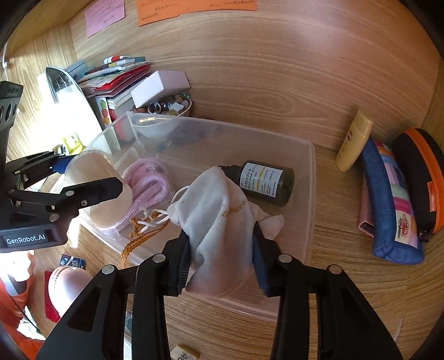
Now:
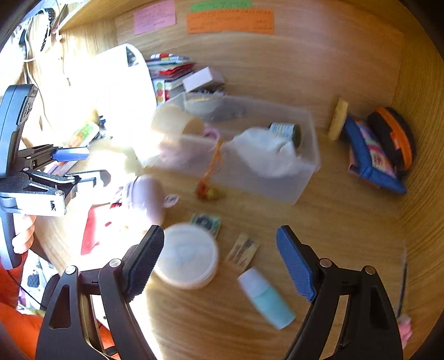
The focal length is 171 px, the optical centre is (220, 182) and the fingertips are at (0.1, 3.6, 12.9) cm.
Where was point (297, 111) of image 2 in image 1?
[291, 139]
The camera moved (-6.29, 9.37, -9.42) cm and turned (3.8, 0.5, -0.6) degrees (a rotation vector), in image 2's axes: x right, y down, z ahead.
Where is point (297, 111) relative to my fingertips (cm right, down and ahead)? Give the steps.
Same point in image 1: (291, 139)
Lens distortion: too large to triangulate
Depth ≈ 26.1 cm
Right of the camera ≈ 13.6 cm
Down from the camera ≈ -12.7 cm
From the fingertips = (right, down, depth) - fingertips = (13.6, -12.7, 26.1) - (0.1, 3.6, 12.9) = (13.5, -16.3, 13.2) cm
Between the fingers? no
